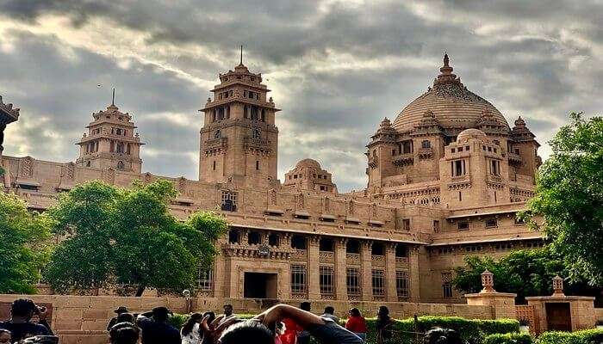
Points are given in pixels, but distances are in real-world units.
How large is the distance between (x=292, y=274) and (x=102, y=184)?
26.1 meters

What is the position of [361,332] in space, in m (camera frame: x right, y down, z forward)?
(1.50, 4.02, 18.86)

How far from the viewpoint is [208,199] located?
7306cm

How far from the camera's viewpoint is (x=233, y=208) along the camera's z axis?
7438 centimetres

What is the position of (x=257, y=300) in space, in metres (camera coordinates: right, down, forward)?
(-2.30, 6.81, 39.88)

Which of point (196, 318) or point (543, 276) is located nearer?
point (196, 318)

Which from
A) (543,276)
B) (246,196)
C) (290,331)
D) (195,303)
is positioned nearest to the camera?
(290,331)

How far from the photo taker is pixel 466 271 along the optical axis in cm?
7331

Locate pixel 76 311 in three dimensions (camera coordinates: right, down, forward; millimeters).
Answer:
(-9761, 6066, 32688)

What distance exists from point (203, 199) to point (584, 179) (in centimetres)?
4140

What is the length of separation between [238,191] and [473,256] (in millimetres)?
24190

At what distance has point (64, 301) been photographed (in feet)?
106

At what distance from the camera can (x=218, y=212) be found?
2547 inches

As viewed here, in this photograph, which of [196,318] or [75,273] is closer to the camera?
[196,318]

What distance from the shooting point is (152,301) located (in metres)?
35.2

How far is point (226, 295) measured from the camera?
210ft

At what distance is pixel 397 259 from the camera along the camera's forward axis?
258ft

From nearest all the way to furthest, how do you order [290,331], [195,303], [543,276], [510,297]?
[290,331]
[195,303]
[510,297]
[543,276]

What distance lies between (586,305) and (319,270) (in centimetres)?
3305

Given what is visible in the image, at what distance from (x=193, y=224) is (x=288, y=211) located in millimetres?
26104

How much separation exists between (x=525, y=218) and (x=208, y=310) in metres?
24.2

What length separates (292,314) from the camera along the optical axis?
22.7 ft

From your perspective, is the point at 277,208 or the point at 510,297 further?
the point at 277,208
